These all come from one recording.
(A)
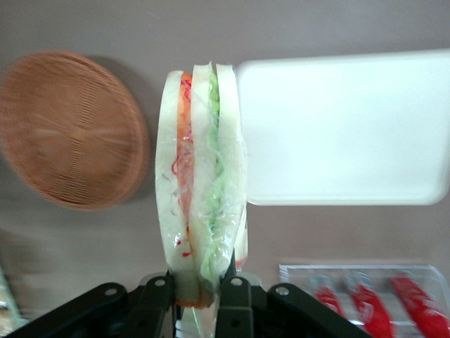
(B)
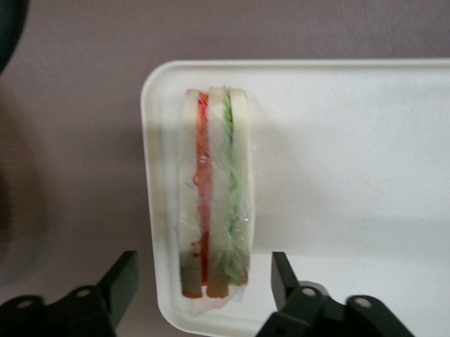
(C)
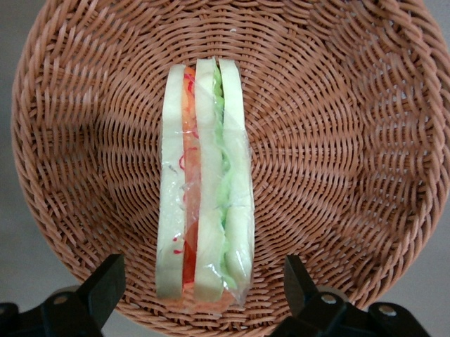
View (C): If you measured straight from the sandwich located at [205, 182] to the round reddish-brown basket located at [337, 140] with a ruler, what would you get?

The distance is about 12.1 centimetres.

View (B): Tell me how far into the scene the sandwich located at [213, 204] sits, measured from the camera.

About 17.3 centimetres.

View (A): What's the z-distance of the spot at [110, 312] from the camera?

That's 10.2 centimetres.

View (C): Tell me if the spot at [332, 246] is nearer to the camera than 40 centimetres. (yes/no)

yes

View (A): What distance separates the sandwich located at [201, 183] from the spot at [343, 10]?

44.3 centimetres or so.

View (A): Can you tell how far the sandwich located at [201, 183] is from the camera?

It's 12.1 centimetres away.

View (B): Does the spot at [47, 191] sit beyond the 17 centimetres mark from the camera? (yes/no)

yes

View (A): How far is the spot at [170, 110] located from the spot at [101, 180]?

Close to 48.1 centimetres.

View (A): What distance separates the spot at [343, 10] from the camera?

42.4 centimetres, roughly.

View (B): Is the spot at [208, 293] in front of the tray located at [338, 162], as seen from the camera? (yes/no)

yes

